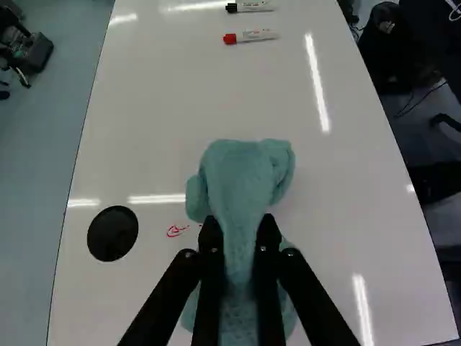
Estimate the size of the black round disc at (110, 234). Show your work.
Physical size ≈ 9.3 cm
Opposite edges: (91, 254), (133, 212)
Size in the image = √((133 - 91)² + (254 - 212)²) = 59 px
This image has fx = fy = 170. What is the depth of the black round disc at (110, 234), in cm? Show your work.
Depth = focal length × physical size / size in the image = 170 × 9.3 / 59 = 26.8 cm
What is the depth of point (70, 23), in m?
1.715
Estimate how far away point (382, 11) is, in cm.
90.5
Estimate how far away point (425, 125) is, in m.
1.133
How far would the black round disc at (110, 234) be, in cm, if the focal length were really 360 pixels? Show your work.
Depth = focal length × physical size / size in the image = 360 × 9.3 / 59 = 56.7 cm
